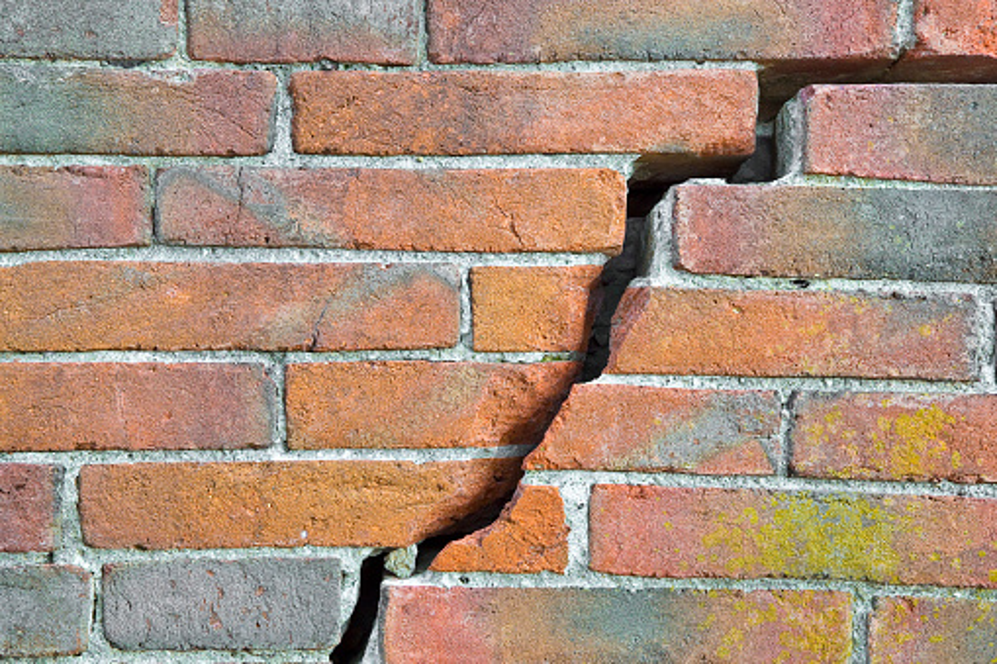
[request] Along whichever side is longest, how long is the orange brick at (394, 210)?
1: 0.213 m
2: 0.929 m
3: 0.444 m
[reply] 1
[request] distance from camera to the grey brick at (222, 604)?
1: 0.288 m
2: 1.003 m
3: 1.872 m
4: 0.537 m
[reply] 4
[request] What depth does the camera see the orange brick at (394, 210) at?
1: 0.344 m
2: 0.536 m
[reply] 2
